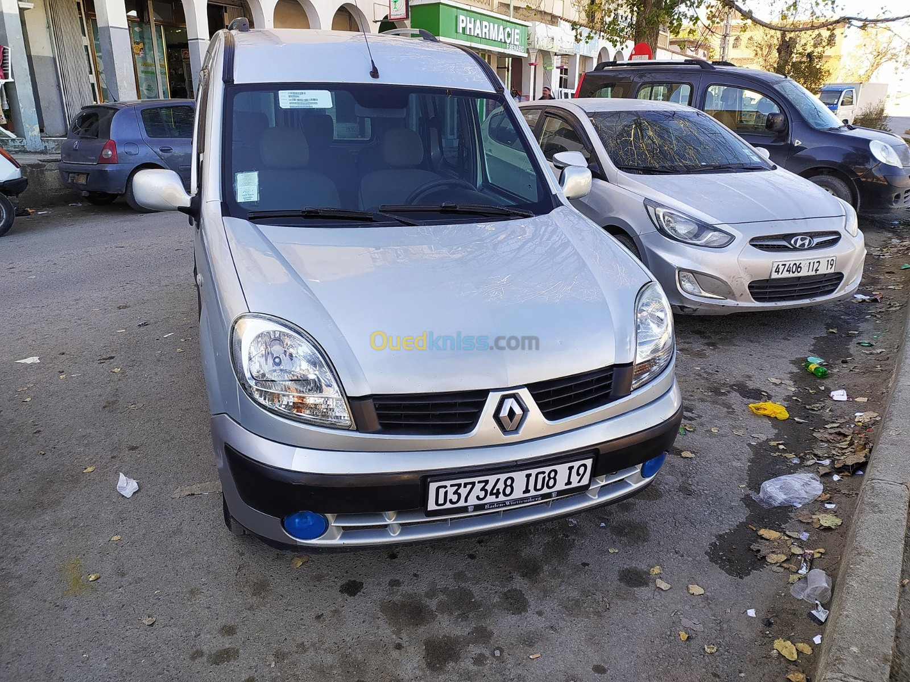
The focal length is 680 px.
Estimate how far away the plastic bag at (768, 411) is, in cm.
398.8
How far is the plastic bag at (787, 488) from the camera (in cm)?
317.8
